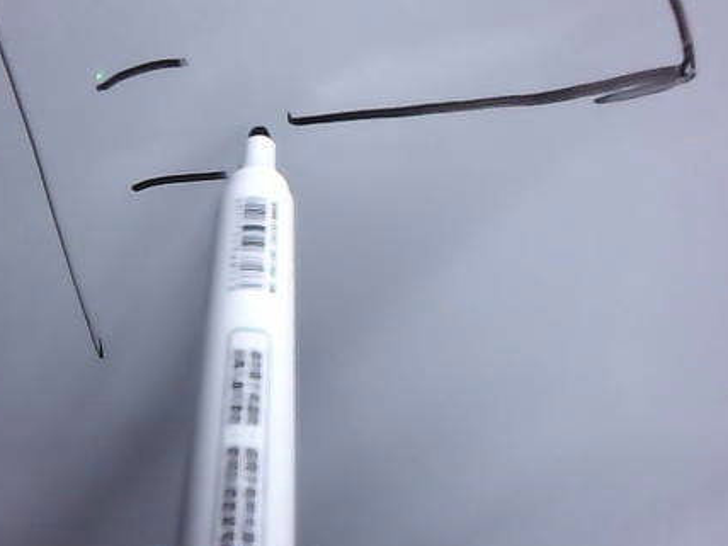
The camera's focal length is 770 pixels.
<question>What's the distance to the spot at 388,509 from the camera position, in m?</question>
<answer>0.240 m.</answer>
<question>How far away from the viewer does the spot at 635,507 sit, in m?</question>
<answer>0.205 m.</answer>
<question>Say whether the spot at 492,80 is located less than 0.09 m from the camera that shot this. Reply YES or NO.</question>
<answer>NO.</answer>
